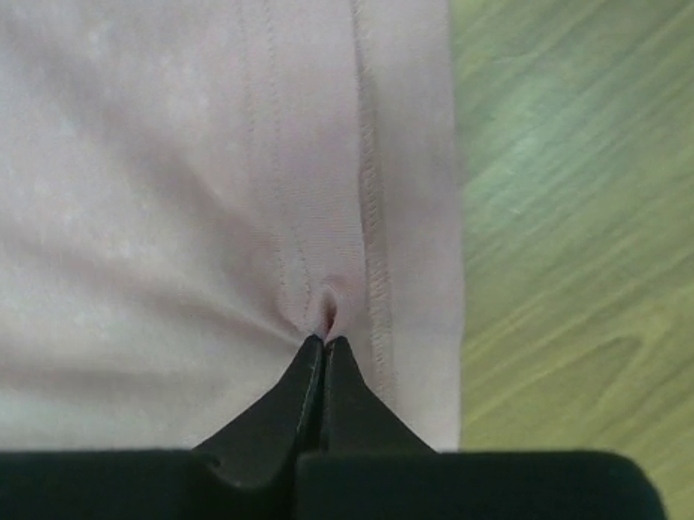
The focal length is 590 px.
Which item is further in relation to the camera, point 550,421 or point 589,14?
point 550,421

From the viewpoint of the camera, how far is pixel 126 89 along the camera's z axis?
0.459ft

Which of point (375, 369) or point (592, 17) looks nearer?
point (592, 17)

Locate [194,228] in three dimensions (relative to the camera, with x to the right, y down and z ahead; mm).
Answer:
(-39, -8, 151)

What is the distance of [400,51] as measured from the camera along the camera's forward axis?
0.14 metres

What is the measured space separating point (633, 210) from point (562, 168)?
0.077 ft

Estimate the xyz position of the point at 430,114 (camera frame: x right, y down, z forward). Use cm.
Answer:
(2.1, -3.6, 14.5)

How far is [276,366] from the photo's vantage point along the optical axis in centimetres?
16.5

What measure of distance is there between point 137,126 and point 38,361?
0.237 ft

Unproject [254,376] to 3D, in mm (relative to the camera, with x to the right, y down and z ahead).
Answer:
(-26, 33, 166)

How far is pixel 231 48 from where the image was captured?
0.14m

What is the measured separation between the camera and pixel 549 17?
140 millimetres

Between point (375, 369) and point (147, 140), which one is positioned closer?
point (147, 140)

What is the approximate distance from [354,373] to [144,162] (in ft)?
0.24

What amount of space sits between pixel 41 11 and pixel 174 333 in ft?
0.28

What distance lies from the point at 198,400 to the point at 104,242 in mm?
52

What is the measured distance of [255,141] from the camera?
5.73 inches

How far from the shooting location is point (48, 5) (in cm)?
13.3

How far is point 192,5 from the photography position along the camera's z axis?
0.443 ft

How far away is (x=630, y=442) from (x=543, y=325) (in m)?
0.05

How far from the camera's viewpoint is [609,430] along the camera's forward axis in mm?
178
